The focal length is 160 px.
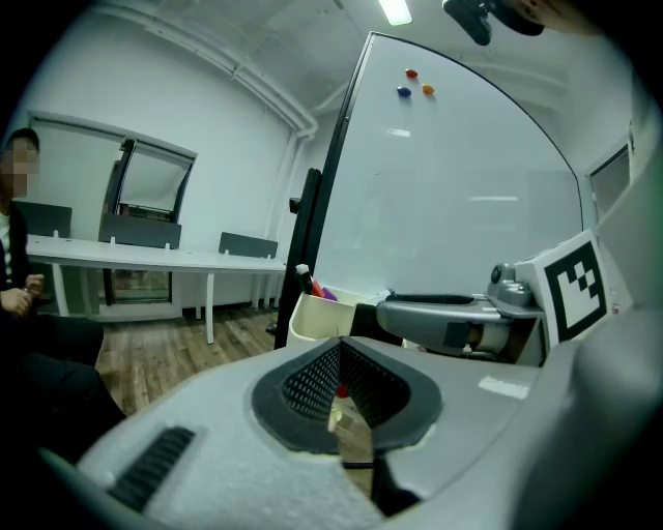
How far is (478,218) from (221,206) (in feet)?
6.999

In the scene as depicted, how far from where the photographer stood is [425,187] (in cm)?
21.4

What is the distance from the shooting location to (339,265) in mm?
229

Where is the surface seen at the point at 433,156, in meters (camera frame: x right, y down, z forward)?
(0.168, -0.182, 0.209)

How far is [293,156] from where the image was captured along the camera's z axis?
82.70 inches

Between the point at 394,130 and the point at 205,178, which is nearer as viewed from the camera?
the point at 394,130

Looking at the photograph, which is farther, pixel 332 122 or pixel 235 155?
pixel 332 122

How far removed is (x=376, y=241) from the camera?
22.4 cm

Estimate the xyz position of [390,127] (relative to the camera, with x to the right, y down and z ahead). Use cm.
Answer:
(9.5, -23.3, 21.0)

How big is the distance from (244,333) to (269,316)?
56.7 centimetres

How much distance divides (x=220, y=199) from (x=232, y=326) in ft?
4.852

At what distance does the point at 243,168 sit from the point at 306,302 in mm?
2171

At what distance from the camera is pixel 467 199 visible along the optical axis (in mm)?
212

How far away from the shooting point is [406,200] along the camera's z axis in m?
0.217

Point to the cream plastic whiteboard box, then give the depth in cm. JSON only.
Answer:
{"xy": [312, 320], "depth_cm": 18.3}

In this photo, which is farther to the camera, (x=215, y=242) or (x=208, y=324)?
(x=215, y=242)

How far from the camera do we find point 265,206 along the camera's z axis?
2019 mm

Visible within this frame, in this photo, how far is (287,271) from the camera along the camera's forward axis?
0.216 meters
